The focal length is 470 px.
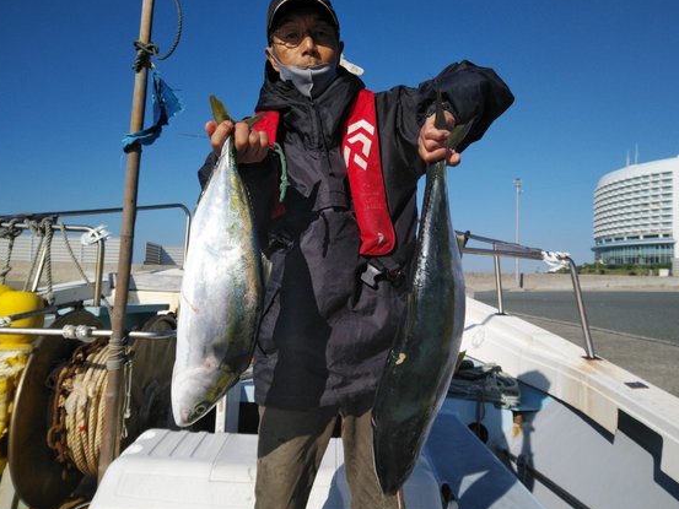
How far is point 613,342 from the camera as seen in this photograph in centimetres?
1055

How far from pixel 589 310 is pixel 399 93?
19501mm

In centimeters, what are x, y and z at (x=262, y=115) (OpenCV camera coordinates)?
(-34, -61, 206)

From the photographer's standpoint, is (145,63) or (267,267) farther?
(145,63)

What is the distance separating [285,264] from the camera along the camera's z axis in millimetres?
2051

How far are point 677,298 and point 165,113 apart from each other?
2959 cm

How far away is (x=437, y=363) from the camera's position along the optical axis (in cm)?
170

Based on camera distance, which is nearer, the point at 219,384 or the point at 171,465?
the point at 219,384

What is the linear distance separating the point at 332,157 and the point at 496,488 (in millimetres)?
2017

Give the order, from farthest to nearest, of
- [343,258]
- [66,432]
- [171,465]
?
1. [66,432]
2. [171,465]
3. [343,258]

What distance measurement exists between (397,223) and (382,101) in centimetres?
58

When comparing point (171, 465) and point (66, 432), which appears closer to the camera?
point (171, 465)

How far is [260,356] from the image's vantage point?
6.72ft

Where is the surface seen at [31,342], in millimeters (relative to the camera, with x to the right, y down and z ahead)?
(-2269, 650, 3516)

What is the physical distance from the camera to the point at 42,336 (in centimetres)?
335

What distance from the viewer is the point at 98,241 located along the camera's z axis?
3695 millimetres

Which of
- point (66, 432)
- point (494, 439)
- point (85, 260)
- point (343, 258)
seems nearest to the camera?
point (343, 258)

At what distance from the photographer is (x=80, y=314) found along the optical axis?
12.8ft

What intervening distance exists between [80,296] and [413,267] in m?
5.90

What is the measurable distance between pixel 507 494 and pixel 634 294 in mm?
31372

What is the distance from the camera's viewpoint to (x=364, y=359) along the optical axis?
1.98 m

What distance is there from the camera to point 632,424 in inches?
121

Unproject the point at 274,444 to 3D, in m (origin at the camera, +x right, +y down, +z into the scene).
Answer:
(-0.27, 0.81, 1.99)
